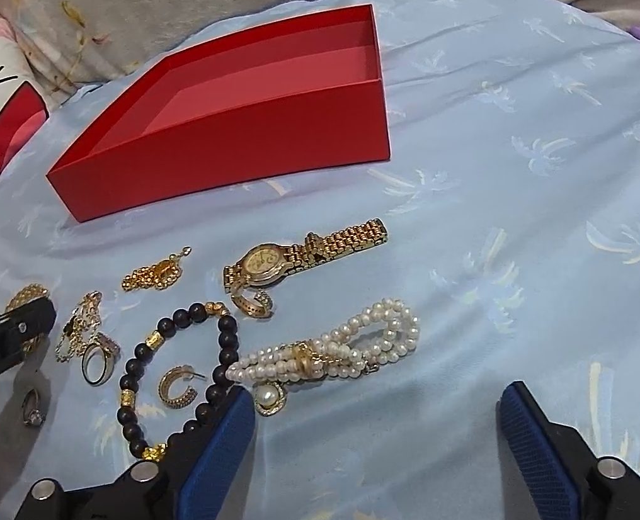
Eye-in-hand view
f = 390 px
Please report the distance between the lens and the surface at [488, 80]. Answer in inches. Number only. 10.8
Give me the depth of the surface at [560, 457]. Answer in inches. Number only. 2.6
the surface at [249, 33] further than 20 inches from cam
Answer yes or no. no
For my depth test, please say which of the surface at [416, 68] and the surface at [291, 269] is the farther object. surface at [416, 68]
